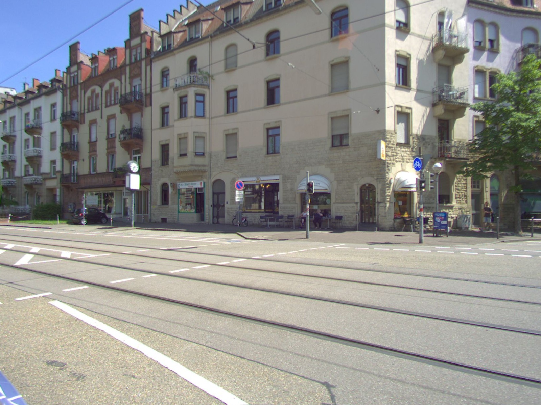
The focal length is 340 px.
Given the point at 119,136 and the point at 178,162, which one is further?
the point at 119,136

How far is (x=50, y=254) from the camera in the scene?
11.2 m

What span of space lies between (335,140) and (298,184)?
372 centimetres

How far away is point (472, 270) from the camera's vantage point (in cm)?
827

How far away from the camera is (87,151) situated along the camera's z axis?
36.9m

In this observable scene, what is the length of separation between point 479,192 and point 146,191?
27.3 m

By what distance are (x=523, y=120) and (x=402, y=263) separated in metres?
14.4

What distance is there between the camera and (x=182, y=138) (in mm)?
27419

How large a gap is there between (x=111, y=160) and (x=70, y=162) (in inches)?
303

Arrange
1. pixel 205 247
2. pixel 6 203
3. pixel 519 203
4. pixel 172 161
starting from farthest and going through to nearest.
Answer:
pixel 6 203
pixel 172 161
pixel 519 203
pixel 205 247

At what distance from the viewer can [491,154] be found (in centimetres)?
2383

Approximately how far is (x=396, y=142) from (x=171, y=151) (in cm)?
1883

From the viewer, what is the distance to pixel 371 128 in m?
20.6

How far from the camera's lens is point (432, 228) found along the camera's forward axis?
21.8 m

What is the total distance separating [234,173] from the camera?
26006 mm

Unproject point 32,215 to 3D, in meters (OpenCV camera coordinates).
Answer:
(-26.80, 1.46, 36.80)

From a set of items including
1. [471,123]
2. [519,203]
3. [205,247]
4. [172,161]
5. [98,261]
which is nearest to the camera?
[98,261]

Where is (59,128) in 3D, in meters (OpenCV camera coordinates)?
(-25.72, -8.75, 39.90)

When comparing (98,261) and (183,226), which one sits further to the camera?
(183,226)

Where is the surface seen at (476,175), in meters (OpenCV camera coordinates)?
(11.84, -1.52, 20.02)

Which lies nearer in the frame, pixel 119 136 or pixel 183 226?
pixel 183 226

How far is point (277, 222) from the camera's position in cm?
2366

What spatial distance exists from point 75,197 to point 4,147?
73.2 ft
